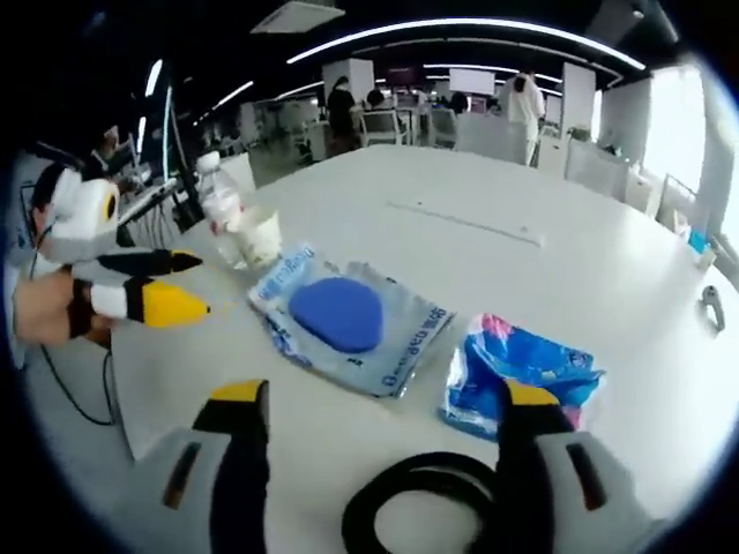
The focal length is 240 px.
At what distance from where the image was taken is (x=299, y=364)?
20.5 cm

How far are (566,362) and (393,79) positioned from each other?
3749 mm

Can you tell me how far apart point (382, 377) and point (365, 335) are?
0.159 feet

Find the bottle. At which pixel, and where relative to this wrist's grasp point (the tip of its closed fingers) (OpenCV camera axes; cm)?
(218, 206), offset (-22.3, -15.1, 13.1)

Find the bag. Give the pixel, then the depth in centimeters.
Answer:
[407,326], 21.7 centimeters

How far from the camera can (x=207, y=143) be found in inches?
139.70

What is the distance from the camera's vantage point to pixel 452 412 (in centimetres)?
15.5

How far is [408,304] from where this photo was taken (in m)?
0.237

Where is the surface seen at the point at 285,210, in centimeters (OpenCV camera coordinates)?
(-20.0, -14.6, 47.9)

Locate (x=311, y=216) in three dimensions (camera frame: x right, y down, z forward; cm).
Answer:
(-12.9, -11.9, 44.1)

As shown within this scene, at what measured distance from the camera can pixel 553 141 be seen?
1992 millimetres

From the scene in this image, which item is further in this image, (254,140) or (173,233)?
(254,140)

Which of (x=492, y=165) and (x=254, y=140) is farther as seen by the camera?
(x=254, y=140)

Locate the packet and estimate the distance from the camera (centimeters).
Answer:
[520, 372], 15.4 centimeters

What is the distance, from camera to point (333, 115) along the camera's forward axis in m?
2.932

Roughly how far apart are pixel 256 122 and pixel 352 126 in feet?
9.206

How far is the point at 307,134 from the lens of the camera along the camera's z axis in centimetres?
356.2

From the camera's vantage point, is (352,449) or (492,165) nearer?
(352,449)

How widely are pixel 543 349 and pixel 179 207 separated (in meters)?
2.098

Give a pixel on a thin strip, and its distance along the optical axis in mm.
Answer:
(461, 221), 387 mm

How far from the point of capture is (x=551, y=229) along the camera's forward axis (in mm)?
359

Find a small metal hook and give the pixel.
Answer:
(711, 308)
